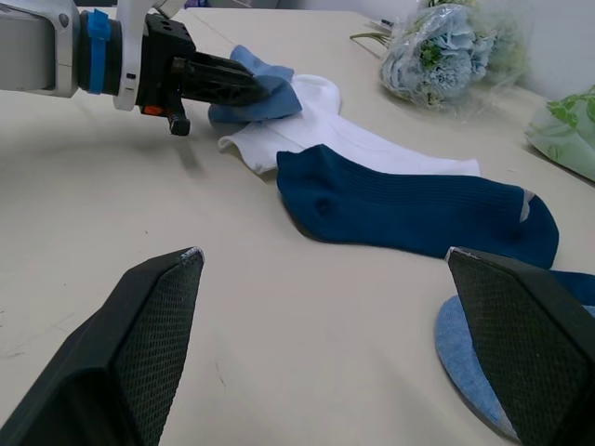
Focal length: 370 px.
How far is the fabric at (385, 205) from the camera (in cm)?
26.0
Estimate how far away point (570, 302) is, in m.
0.066
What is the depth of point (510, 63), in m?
0.497
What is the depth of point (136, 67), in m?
0.227
